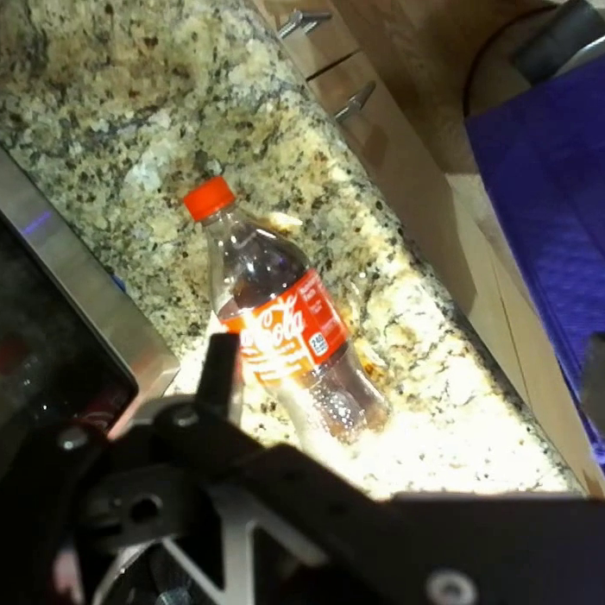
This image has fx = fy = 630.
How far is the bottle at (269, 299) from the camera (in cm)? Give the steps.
Actual size ~ 19.6 cm
Endpoints: (207, 181), (343, 441)
Apparent size = sqrt((343 - 207)**2 + (441 - 181)**2) = 293 px
Distance = focal length * actual size / apparent size = 630 * 19.6 / 293 = 42.1 cm
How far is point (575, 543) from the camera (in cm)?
8.8
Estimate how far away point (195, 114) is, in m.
0.417
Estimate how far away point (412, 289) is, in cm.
44.0
